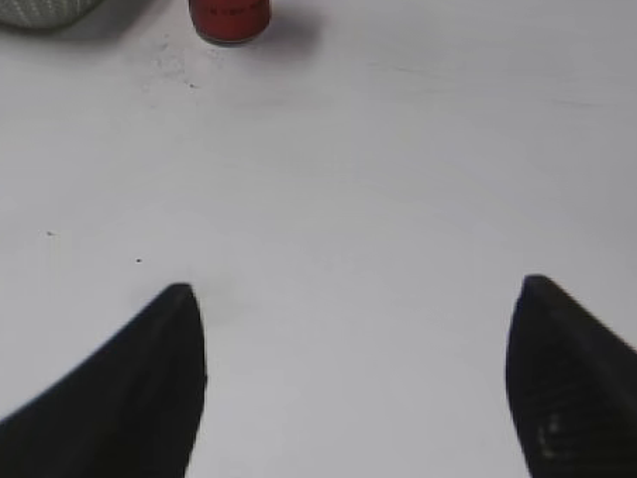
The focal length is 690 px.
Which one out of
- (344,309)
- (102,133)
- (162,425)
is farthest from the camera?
(102,133)

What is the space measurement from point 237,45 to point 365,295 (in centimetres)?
20.3

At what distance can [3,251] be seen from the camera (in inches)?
14.42

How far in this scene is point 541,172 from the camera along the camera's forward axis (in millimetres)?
393

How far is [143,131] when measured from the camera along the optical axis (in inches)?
16.18

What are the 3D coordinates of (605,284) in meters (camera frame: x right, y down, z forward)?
(0.148, 0.023, 0.351)

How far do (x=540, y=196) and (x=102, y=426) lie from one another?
340mm

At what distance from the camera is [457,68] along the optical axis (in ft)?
1.450

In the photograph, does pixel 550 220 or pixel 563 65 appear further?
pixel 563 65

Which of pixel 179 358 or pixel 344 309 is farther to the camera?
pixel 344 309

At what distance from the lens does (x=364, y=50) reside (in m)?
0.452

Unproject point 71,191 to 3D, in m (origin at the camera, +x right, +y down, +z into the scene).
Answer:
(-0.134, -0.027, 0.388)

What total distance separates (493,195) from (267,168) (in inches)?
5.12

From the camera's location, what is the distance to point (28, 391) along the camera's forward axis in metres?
0.325

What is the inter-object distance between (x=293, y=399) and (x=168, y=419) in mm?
221

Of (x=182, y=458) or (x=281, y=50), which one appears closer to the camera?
(x=182, y=458)

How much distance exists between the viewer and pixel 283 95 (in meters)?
0.428

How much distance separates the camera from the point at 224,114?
1.376 ft

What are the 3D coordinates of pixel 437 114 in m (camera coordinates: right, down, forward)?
(0.073, -0.077, 0.419)

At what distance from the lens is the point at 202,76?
43.8 centimetres

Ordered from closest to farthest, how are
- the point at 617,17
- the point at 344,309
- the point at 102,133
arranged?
the point at 344,309 → the point at 102,133 → the point at 617,17

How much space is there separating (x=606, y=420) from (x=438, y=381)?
0.247 metres

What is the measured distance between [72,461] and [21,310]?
0.978 ft
